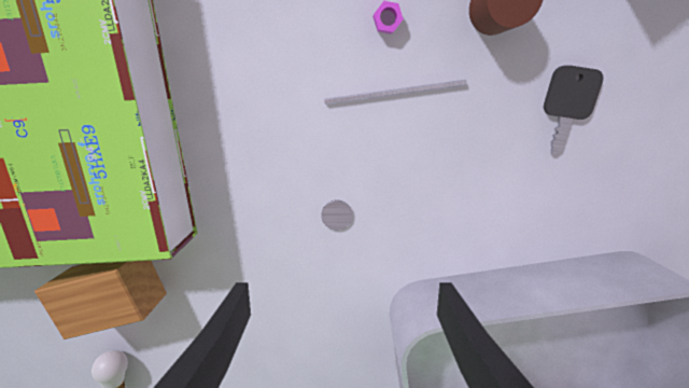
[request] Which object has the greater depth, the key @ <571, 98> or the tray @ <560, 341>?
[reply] The tray
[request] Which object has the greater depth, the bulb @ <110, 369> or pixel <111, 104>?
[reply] The bulb @ <110, 369>
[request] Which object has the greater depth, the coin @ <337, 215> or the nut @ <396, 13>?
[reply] The coin
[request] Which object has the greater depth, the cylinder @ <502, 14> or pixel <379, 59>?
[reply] Pixel <379, 59>
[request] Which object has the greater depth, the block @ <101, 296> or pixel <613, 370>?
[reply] Pixel <613, 370>
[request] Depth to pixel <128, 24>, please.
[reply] 5.9 inches
